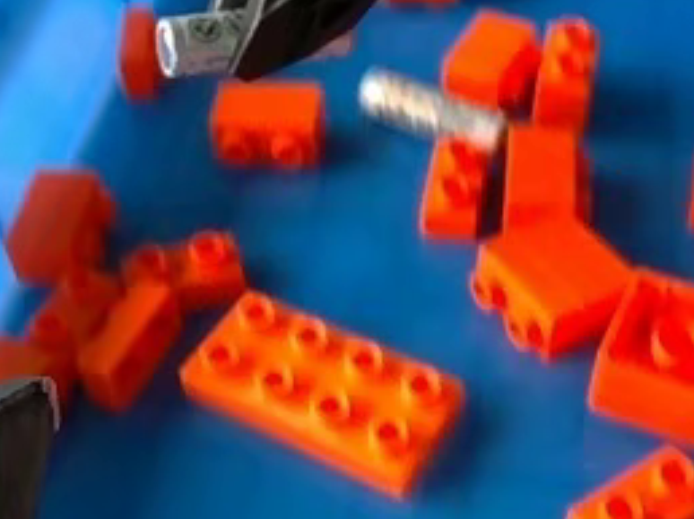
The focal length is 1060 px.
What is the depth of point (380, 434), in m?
0.223
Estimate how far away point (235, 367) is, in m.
0.236
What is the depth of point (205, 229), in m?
0.280
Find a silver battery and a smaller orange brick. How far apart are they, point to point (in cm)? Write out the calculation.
Silver battery: at (407, 103), depth ~ 29.4 cm
Smaller orange brick: at (663, 498), depth ~ 21.3 cm
Offset across the image ~ 10.8 cm
Depth offset = 29.4 - 21.3 = 8.1 cm
Distance = sqrt(offset across the image**2 + depth offset**2) = sqrt(10.8**2 + 8.1**2) = 13.5 cm
